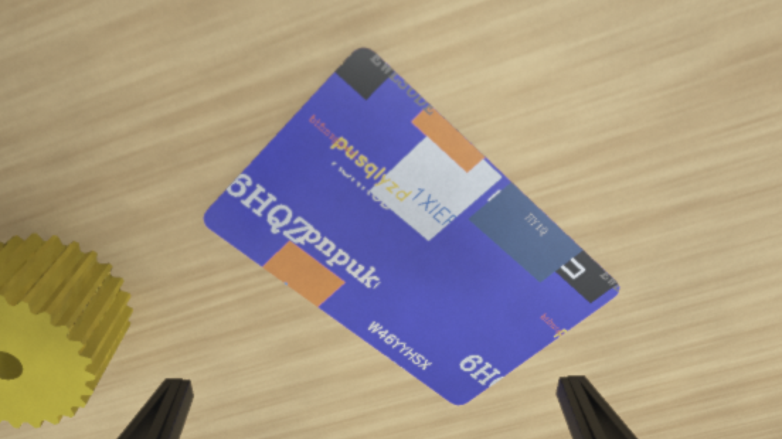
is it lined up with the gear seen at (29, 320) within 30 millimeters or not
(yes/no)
no
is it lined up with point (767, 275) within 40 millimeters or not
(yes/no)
no
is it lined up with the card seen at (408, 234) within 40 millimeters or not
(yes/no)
yes
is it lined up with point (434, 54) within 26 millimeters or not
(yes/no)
no
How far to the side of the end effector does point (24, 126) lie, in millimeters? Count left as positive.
+72
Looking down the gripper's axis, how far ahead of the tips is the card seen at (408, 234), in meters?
0.029
